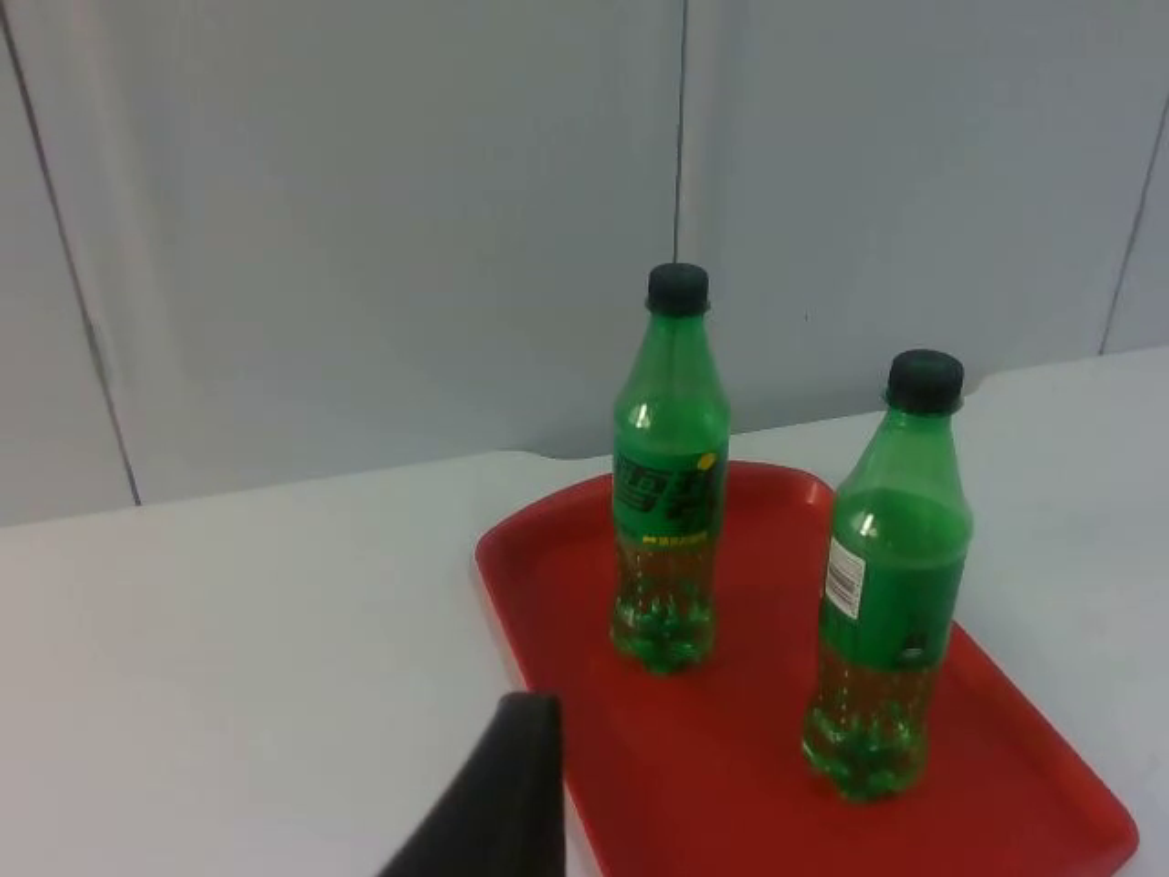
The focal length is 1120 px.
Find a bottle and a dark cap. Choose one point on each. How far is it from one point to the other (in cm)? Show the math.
Bottle: at (903, 521), depth ≈ 47.9 cm
Dark cap: at (923, 375), depth ≈ 45.4 cm
Difference across the image ≈ 6.0 cm
Depth difference = 47.9 − 45.4 = 2.5 cm
Distance = √(difference across the image² + depth difference²) = √(6.0² + 2.5²) = 6.5 cm
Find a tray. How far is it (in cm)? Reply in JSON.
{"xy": [691, 784], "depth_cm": 57.8}
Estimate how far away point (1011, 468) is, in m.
0.830
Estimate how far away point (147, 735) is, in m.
0.608
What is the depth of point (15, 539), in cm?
75.6
